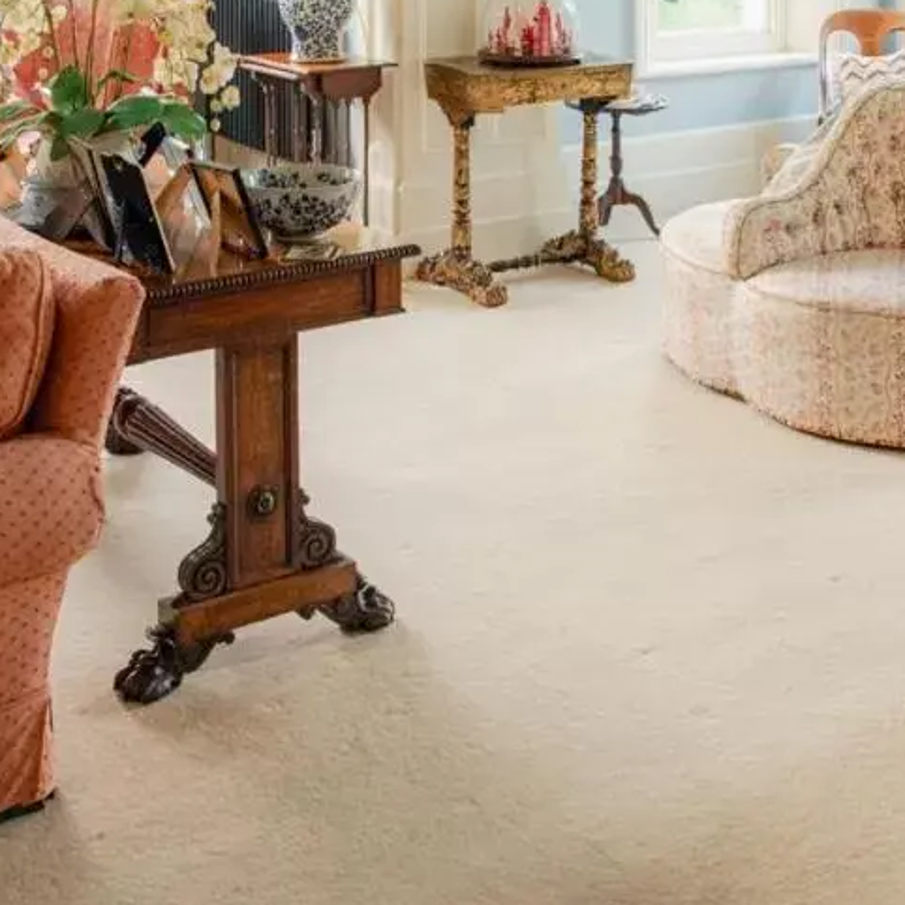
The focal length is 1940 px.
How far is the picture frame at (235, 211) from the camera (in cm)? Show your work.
Edges: (212, 162), (252, 261)
Real size ≈ 20.2 cm
Apparent size = √((252 - 212)² + (261 - 162)²) = 107 px
Depth = focal length · real size / apparent size = 1940 · 20.2 / 107 = 366.2 cm
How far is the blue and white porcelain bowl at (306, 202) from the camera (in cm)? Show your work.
Edges: (246, 189), (357, 189)
Real size ≈ 20.6 cm
Apparent size = 357 - 246 = 111 px
Depth = focal length · real size / apparent size = 1940 · 20.6 / 111 = 360.0 cm
